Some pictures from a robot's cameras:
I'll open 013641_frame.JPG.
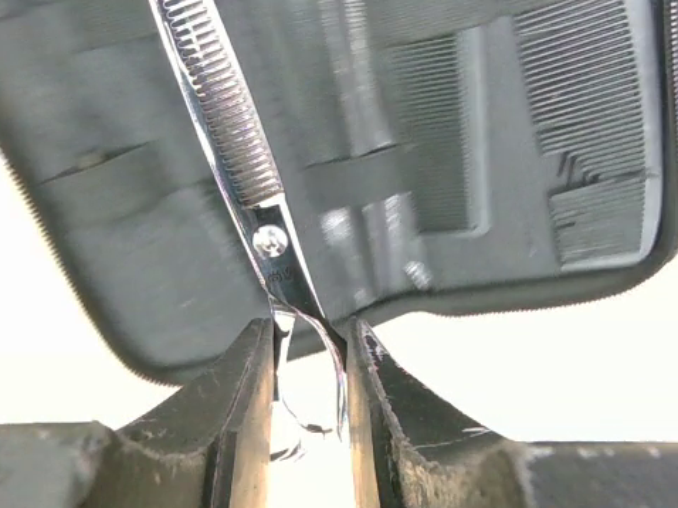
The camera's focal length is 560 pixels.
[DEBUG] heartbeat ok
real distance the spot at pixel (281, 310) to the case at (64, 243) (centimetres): 9.4
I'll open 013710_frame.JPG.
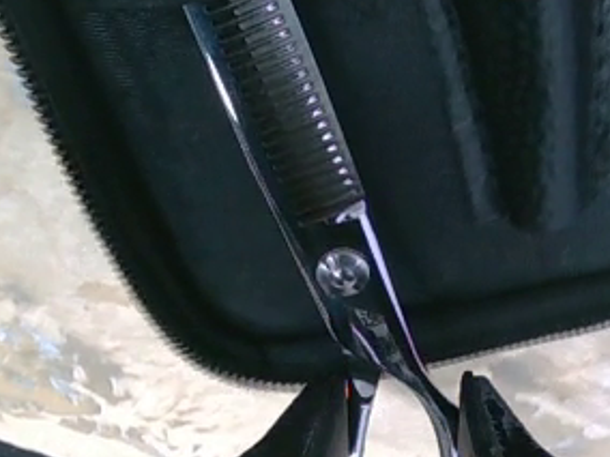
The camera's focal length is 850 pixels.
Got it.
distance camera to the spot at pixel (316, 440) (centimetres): 10.8
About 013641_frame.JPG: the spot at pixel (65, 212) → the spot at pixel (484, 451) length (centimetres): 17.8
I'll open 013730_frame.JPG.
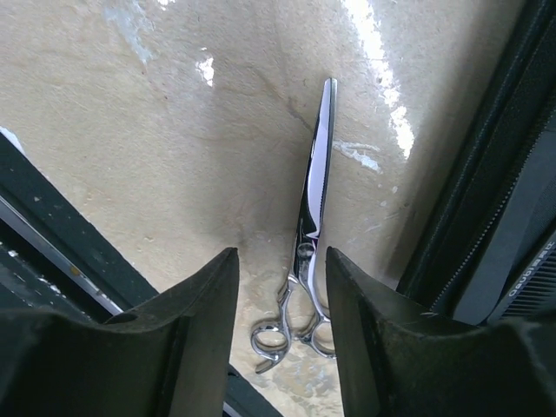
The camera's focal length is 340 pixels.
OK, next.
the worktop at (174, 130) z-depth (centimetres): 13.2
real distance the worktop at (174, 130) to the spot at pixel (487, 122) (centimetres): 11.0
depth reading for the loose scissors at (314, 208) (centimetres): 14.3
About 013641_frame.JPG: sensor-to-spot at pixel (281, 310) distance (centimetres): 14.4
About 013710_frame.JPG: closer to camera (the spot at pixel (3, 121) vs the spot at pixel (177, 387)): spot at pixel (3, 121)
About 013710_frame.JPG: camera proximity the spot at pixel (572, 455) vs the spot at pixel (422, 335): spot at pixel (422, 335)
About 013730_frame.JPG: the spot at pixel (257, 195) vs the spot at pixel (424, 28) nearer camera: spot at pixel (424, 28)
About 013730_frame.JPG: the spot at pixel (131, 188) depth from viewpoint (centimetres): 14.5
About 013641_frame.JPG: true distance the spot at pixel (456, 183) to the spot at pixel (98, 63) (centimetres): 12.0
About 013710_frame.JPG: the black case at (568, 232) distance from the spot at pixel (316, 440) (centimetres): 6.5
